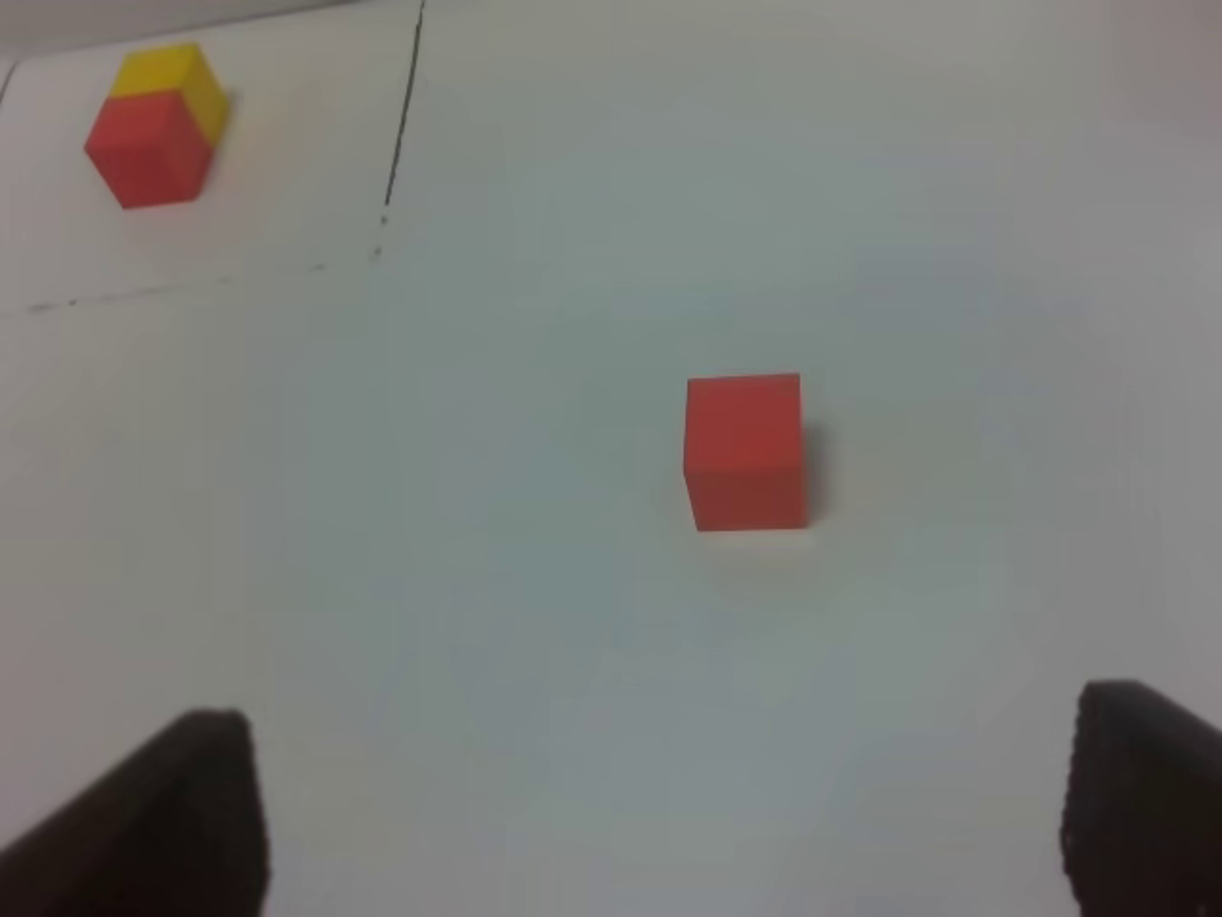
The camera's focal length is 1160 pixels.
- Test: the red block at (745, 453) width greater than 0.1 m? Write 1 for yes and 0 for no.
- 0
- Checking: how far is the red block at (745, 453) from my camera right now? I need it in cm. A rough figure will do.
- 40 cm
